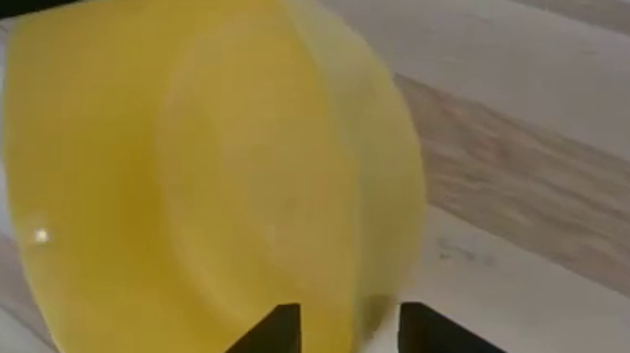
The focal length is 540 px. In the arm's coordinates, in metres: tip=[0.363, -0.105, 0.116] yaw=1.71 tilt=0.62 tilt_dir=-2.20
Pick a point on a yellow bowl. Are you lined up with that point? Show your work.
Yellow bowl: at (214, 150)
Where the gripper would land if lowered straight down: (471, 301)
Offset right in the image ~ -0.052 m
Offset up in the image ~ 0.047 m
Image right, in the arm's axes = (cos(yaw), sin(yaw)) = (cos(1.71), sin(1.71)) = (-0.139, 0.990)
Image up, in the arm's axes = (-sin(yaw), cos(yaw)) = (-0.990, -0.139)
Move = offset right * image right + offset up * image up = -0.052 * (-0.139, 0.990) + 0.047 * (-0.990, -0.139) = (-0.039, -0.058) m
Goal = tip + move = (0.363, -0.105) + (-0.039, -0.058) = (0.324, -0.163) m
Length of the move = sqrt((-0.039)**2 + (-0.058)**2) = 0.070 m
Lined up (within 0.02 m)? 0.070 >= 0.02, so no
